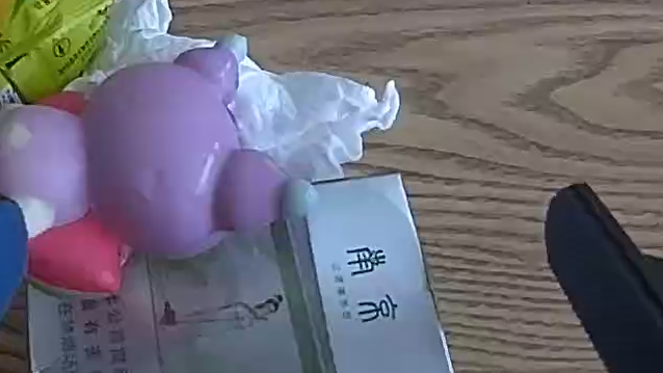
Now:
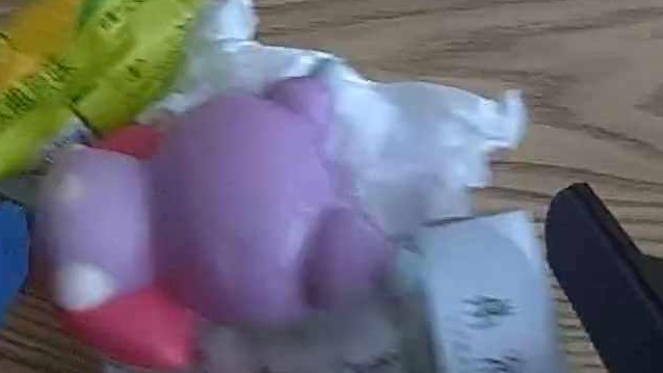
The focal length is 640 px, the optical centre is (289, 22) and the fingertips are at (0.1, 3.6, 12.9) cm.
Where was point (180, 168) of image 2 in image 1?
[109, 120]
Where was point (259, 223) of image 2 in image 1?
[179, 162]
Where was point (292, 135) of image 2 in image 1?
[204, 94]
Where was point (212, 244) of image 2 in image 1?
[139, 178]
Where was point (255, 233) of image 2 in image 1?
[176, 169]
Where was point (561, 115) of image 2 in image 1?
[437, 107]
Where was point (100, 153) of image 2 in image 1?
[38, 108]
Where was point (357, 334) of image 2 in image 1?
[249, 276]
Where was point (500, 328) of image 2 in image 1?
[376, 275]
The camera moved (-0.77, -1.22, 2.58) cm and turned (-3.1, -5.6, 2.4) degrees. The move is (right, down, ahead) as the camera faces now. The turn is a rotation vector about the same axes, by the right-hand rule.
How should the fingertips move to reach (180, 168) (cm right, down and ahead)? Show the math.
Same point in image 1: (109, 120)
Lens distortion: small
Corrected for the turn = (109, 120) rotated by (3.1, 5.6, -2.4) degrees = (179, 89)
Parallax in y = 89 − 168 = -79 px
Pixels from centre = 89 − 22 = 67 px
Depth = (focal length × move down − pixels from centre × move ahead) / parallax = (640 × (-1.22) − 67 × 2.58) / (-79) = (-780.8 − 172.86) / (-79) = -953.66 / (-79) = 12.1 cm
Right of the camera = (x − centre x) × depth / focal length = (180 − 289) × 12.1 / 640 = -2.1 cm
Down from the camera = (y − centre y) × depth / focal length = (168 − 22) × 12.1 / 640 = 2.8 cm
From the fingertips = (right, down, depth) − fingertips = (-2.1, 2.8, 12.1) − (0.1, 3.6, 12.9) = (-2.2, -0.8, -0.8) cm
Between the fingers? maybe
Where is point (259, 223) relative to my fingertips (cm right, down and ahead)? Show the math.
Same point in image 1: (179, 162)
Lens distortion: small
Corrected for the turn = (179, 162) rotated by (3.1, 5.6, -2.4) degrees = (248, 128)
Parallax in y = 128 − 223 = -95 px
Pixels from centre = 128 − 22 = 106 px
Depth = (focal length × move down − pixels from centre × move ahead) / parallax = (640 × (-1.22) − 106 × 2.58) / (-95) = (-780.8 − 273.48) / (-95) = -1054.28 / (-95) = 11.1 cm
Right of the camera = (x − centre x) × depth / focal length = (259 − 289) × 11.1 / 640 = -0.5 cm
Down from the camera = (y − centre y) × depth / focal length = (223 − 22) × 11.1 / 640 = 3.5 cm
From the fingertips = (right, down, depth) − fingertips = (-0.5, 3.5, 11.1) − (0.1, 3.6, 12.9) = (-0.6, -0.1, -1.8) cm
Between the fingers? yes
